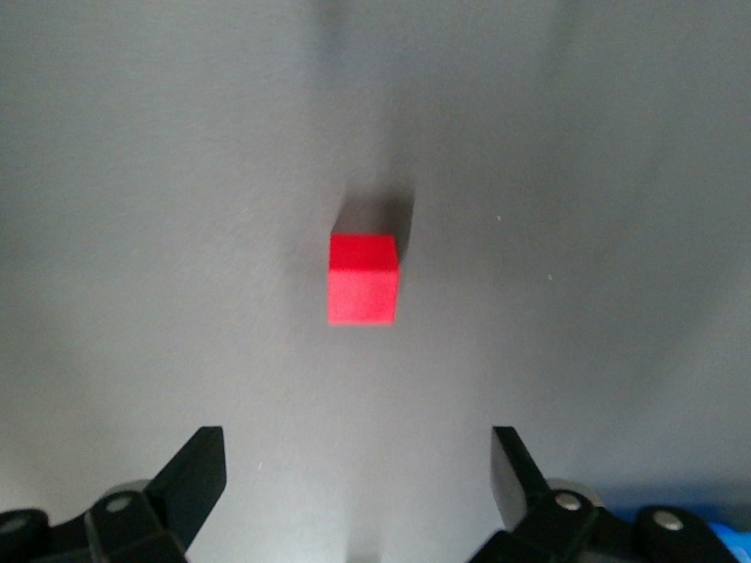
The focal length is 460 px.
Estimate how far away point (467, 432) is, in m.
0.38
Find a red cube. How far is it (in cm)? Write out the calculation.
Pixel: (364, 260)
Endpoints: (363, 235), (363, 324)
Apparent size = 324 - 235 = 89 px
Real size ≈ 5.0 cm
Depth = focal length · real size / apparent size = 460 · 5.0 / 89 = 25.8 cm
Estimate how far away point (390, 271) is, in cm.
23.2
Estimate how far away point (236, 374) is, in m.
0.32
